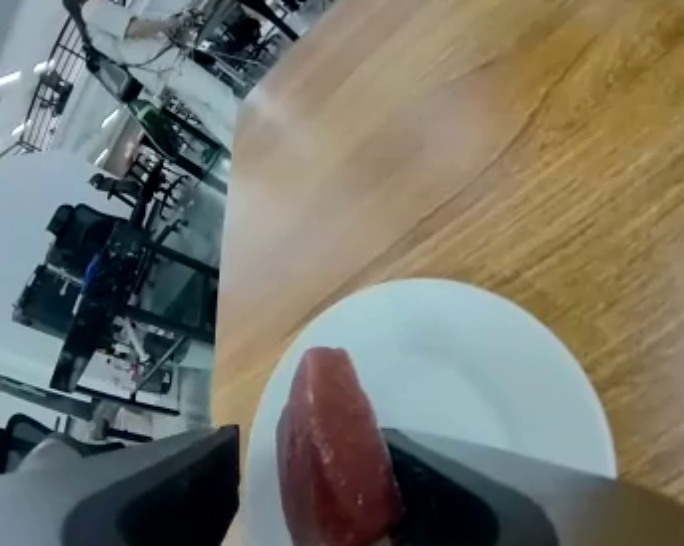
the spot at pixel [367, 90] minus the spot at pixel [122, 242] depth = -92.5 cm
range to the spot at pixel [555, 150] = 12.6 cm
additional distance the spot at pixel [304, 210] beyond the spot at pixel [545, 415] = 17.0 cm
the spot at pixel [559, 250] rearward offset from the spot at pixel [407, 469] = 3.2 cm
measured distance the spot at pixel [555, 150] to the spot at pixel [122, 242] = 155.9 cm
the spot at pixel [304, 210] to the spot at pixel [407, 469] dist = 21.1 cm
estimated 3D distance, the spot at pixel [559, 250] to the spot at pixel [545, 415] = 6.4 cm
